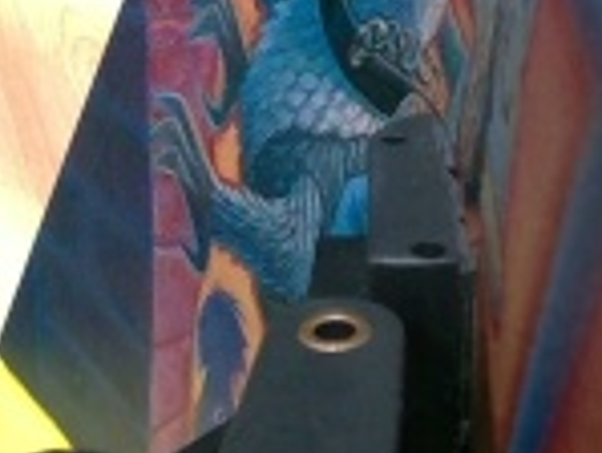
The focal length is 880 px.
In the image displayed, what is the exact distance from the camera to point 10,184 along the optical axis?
367 millimetres

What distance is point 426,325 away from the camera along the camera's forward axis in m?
0.09

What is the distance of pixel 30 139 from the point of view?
0.39 meters

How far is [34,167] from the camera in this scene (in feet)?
1.24

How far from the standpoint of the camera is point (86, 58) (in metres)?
0.44

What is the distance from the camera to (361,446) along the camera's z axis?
6.0 centimetres

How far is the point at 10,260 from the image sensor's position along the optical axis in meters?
0.34
